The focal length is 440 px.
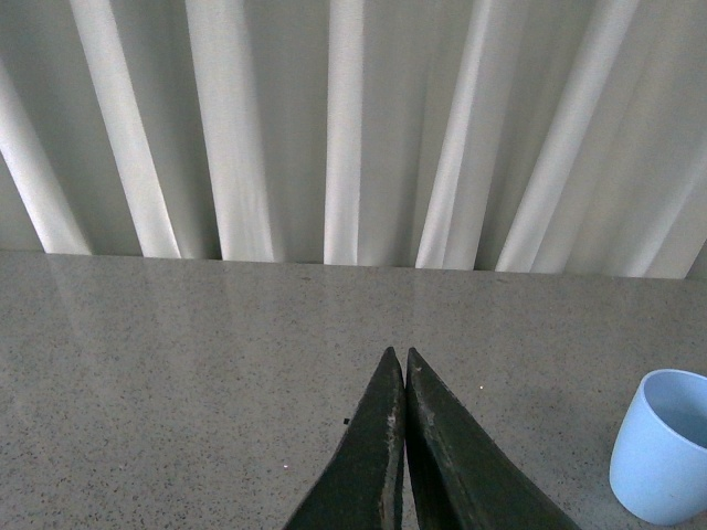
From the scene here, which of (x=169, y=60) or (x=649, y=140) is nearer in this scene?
(x=169, y=60)

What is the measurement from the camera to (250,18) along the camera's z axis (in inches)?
18.58

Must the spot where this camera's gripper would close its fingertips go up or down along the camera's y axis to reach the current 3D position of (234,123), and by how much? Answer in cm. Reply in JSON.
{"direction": "up", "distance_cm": 20.2}

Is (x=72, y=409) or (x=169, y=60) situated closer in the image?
(x=72, y=409)

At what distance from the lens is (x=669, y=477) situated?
303 mm

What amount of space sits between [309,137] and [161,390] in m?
0.358

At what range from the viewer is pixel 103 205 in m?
0.656

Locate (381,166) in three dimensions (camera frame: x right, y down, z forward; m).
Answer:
(0.037, -0.139, 0.582)

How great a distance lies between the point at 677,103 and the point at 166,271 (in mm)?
704

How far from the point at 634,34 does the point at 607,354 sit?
0.355m

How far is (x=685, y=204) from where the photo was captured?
1.908ft

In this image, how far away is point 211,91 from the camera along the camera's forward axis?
51.6cm

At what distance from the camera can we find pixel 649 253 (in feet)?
2.106

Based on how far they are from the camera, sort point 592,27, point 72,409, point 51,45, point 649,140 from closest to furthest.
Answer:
point 72,409 → point 592,27 → point 51,45 → point 649,140

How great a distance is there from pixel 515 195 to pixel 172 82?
1.556 feet

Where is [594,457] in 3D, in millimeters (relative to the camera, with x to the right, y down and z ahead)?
(214, 165, 388)

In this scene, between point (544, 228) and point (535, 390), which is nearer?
point (535, 390)

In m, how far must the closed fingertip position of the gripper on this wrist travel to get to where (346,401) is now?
0.351

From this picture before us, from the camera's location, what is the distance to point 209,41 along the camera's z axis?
48.2 cm

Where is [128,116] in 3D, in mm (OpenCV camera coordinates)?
(-272, -188, 529)

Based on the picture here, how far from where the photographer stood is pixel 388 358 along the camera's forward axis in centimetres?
9.3

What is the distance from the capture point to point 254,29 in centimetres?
48.1

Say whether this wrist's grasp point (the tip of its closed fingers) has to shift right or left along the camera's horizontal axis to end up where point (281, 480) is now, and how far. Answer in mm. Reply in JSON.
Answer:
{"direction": "left", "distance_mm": 68}

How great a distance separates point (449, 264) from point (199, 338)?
0.367m

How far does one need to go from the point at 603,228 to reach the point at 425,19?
39.4cm

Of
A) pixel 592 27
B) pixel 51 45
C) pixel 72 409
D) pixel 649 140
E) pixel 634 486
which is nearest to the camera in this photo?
pixel 634 486

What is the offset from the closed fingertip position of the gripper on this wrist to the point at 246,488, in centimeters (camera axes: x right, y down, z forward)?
(-9.5, 15.4, 25.2)
